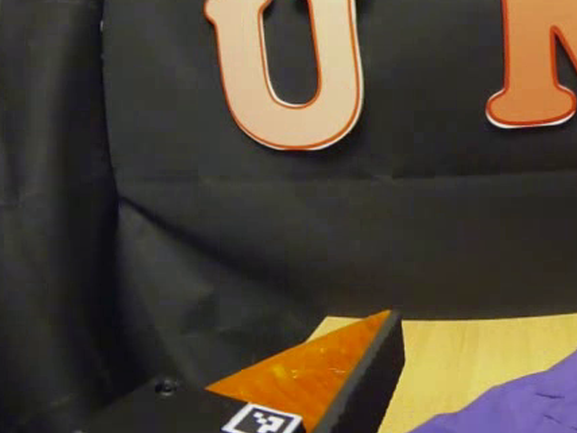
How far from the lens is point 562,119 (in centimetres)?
48.5

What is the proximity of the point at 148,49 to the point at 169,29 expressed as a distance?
0.238 ft

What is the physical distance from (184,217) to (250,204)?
0.637 feet

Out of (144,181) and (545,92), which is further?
(144,181)

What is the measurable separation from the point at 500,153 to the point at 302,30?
1.285 feet

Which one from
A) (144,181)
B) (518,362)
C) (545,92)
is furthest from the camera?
(144,181)

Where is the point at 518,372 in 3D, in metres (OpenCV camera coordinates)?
(0.324, 0.301, 0.582)

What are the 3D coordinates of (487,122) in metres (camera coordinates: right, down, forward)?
(0.280, -0.152, 0.551)

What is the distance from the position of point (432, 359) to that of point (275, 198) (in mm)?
427

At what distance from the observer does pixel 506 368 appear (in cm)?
60.3

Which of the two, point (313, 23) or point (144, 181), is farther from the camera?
point (144, 181)

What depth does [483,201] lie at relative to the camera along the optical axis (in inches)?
24.41

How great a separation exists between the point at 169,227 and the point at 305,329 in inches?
15.82

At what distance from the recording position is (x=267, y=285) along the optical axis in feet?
3.19

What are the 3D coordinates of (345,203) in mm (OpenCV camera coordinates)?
(101, -27, 752)

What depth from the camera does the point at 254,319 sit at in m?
1.02

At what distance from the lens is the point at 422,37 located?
54.5cm

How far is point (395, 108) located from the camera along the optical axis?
61.8 centimetres

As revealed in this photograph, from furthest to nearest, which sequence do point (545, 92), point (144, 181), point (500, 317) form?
1. point (144, 181)
2. point (500, 317)
3. point (545, 92)

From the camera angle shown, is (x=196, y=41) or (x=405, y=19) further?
(x=196, y=41)

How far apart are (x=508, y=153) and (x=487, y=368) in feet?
1.33

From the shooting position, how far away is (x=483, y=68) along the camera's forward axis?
51.6 centimetres

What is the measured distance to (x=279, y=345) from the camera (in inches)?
40.28
